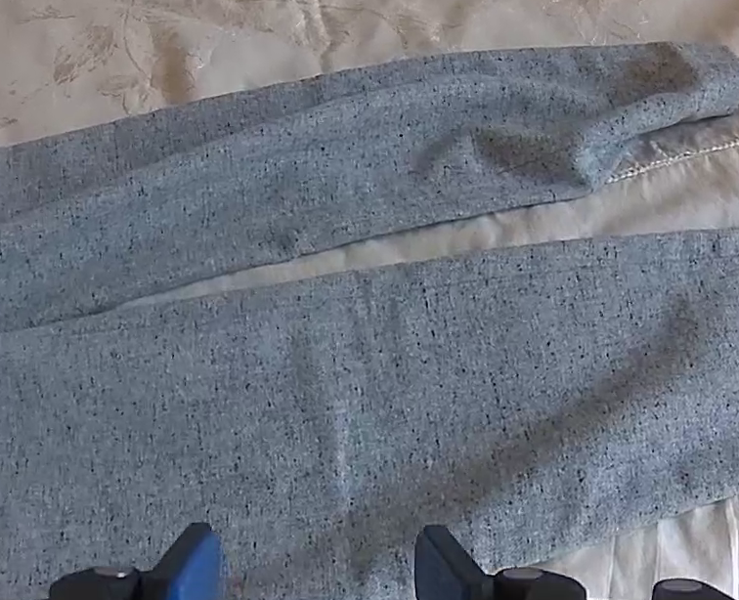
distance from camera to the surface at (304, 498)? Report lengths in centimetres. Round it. 33
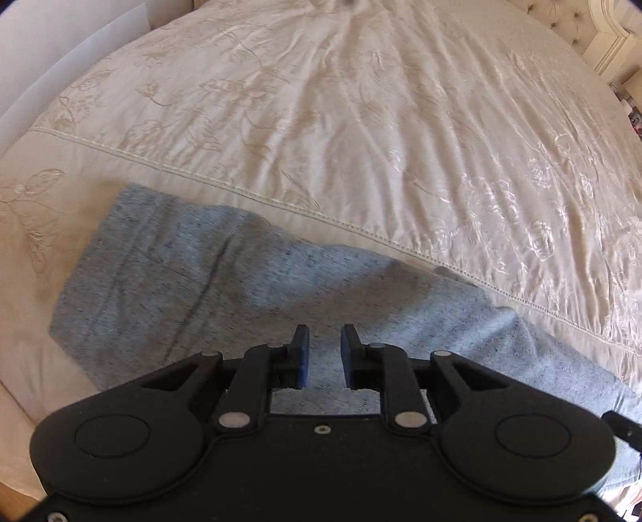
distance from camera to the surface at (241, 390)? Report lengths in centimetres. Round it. 7
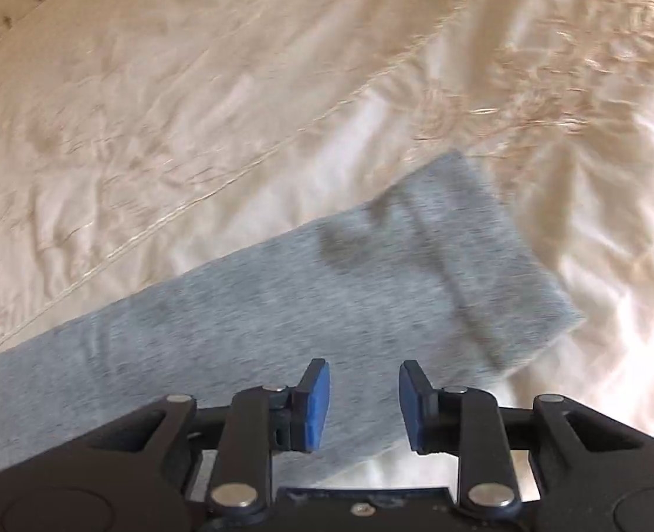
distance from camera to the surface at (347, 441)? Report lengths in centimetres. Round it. 21
